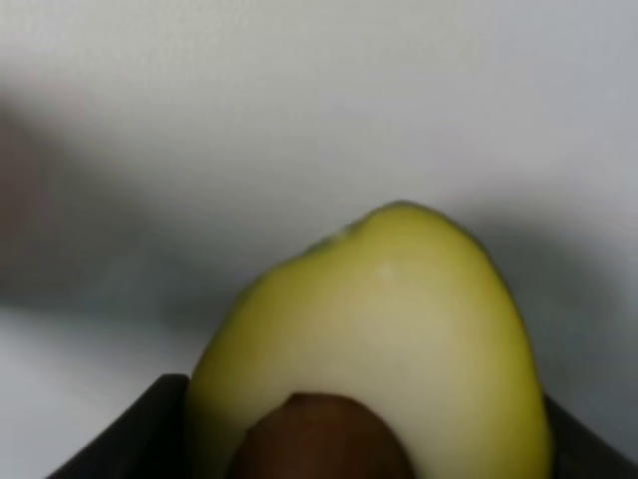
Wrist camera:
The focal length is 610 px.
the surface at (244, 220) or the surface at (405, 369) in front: surface at (405, 369)
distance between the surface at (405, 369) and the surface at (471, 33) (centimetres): 5.8
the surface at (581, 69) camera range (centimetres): 10.7
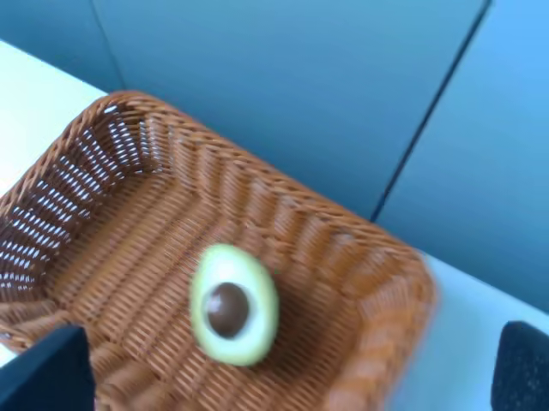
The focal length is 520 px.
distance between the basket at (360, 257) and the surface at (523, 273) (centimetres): 33.2
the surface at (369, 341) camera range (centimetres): 39.3
